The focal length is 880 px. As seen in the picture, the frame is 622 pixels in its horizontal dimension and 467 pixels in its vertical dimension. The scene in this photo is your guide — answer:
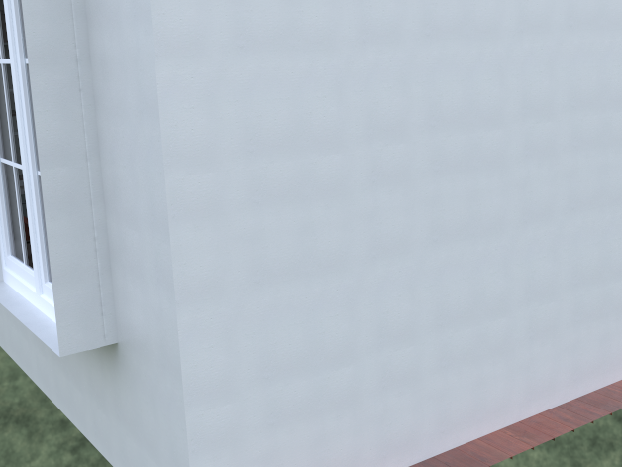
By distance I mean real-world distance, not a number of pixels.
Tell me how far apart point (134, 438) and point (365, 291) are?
1.25 meters

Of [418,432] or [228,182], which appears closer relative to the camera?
[228,182]

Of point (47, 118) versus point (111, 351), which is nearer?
point (47, 118)

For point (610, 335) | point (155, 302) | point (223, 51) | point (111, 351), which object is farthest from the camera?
point (610, 335)

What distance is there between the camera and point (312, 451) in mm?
3838

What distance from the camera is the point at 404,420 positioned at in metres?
4.10

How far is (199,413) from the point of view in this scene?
11.5 ft

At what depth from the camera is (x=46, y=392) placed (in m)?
5.31

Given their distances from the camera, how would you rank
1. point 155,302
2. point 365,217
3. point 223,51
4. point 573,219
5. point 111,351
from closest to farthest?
1. point 223,51
2. point 155,302
3. point 365,217
4. point 111,351
5. point 573,219

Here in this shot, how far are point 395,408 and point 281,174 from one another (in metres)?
1.26

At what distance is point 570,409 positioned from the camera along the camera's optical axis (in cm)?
462

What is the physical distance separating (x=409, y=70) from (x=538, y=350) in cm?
167

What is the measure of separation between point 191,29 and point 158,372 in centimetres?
140

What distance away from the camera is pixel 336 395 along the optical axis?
386 cm

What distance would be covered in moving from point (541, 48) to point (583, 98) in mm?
412

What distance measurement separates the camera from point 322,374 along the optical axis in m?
3.80

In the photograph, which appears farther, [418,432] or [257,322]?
[418,432]

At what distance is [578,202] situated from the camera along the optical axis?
453cm

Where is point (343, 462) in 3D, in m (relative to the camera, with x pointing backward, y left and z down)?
(-3.94, -0.14, 1.00)

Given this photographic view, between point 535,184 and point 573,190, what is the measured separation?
292 mm

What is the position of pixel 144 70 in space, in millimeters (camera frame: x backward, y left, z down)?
(-3265, 624, -608)

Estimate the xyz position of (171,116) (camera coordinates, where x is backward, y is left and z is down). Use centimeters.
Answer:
(-324, 51, -43)

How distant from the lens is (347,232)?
3755 millimetres
